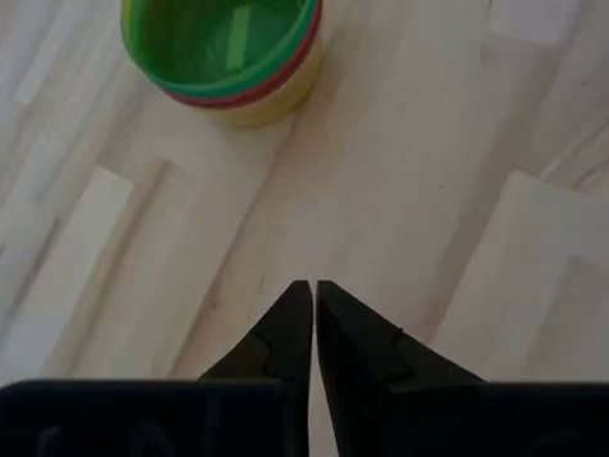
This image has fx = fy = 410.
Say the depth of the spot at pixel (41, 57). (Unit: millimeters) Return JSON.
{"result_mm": 352}

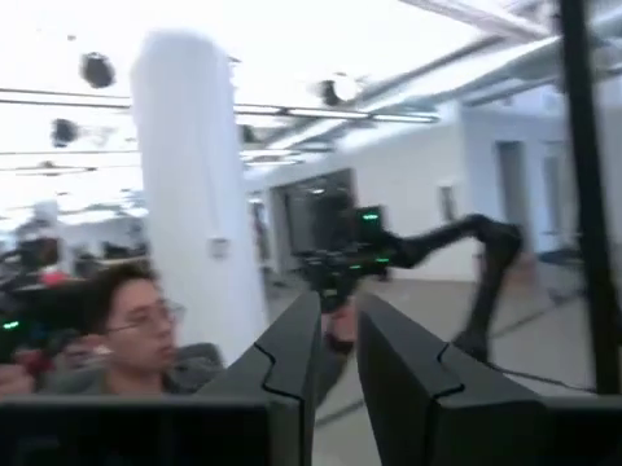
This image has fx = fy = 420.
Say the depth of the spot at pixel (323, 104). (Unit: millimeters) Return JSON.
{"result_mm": 5266}

